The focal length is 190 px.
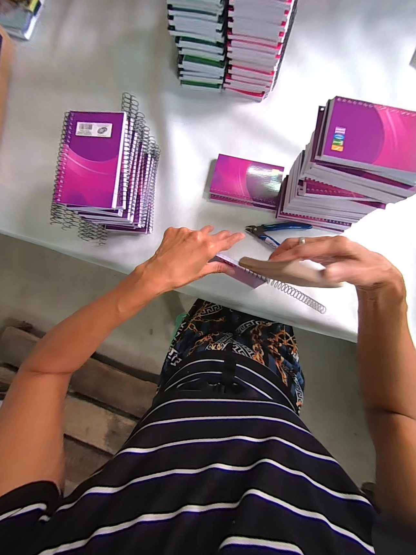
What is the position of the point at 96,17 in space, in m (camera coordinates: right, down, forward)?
(-0.254, -0.593, 0.431)

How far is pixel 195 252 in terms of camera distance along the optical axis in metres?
0.240

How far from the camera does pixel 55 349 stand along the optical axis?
245 millimetres

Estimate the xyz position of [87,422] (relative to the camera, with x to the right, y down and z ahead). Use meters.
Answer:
(-0.671, 0.807, 1.049)

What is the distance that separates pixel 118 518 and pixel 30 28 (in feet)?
2.842

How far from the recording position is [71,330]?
0.810 ft

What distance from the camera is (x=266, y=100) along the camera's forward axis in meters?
0.390

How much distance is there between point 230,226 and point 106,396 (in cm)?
126.3

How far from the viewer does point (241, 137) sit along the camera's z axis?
39.1 cm

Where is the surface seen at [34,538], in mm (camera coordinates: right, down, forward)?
(-120, 179, 130)

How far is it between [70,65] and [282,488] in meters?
0.780

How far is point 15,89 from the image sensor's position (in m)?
0.399

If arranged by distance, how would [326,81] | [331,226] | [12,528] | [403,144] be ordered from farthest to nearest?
[326,81]
[331,226]
[403,144]
[12,528]

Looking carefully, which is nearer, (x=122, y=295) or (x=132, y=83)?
(x=122, y=295)

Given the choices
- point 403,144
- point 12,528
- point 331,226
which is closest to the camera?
point 12,528

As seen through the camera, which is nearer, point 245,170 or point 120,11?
point 245,170

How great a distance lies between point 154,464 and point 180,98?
59.5 centimetres

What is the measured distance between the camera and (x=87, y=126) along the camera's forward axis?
0.260m

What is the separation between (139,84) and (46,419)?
0.597m

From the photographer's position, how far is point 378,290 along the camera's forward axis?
24.3 centimetres

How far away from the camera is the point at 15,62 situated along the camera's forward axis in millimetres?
410

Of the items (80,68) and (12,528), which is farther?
(80,68)

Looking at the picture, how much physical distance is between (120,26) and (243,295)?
0.654 metres
